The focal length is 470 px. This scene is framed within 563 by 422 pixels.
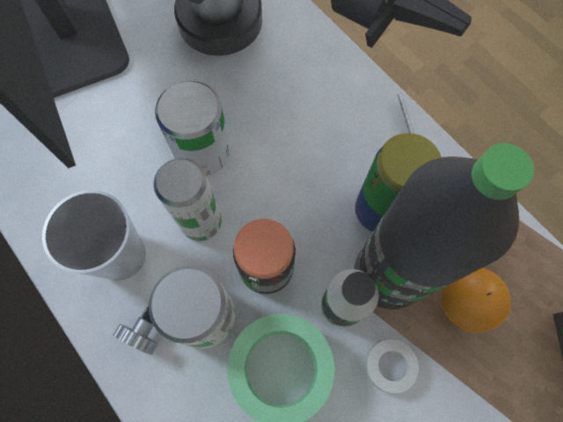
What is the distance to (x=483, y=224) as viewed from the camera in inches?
11.94

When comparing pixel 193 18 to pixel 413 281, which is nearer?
pixel 413 281

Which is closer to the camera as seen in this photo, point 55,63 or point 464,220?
point 464,220

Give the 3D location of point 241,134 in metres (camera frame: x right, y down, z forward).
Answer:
(-0.054, -0.103, 0.629)

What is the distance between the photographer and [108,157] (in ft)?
2.026

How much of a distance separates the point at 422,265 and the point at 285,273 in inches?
6.52

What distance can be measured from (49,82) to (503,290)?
63.0 centimetres

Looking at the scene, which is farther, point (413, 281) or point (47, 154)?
point (47, 154)

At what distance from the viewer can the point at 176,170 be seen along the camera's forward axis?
0.466m

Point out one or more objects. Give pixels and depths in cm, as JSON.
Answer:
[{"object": "can", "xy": [191, 308], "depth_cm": 44.6}, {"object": "bolt", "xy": [138, 334], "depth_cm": 50.9}, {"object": "bottle", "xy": [349, 298], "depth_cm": 43.2}]

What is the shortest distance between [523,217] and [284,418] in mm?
383

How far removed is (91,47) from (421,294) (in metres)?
0.551

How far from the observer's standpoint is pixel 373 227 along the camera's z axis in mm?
562

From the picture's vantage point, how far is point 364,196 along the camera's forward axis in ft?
1.723

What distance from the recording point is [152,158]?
617 mm

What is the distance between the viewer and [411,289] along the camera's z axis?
43.1 centimetres

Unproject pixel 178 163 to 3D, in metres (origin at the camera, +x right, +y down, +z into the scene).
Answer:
(-0.103, -0.048, 0.468)

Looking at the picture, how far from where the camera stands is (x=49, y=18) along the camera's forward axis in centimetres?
62.8
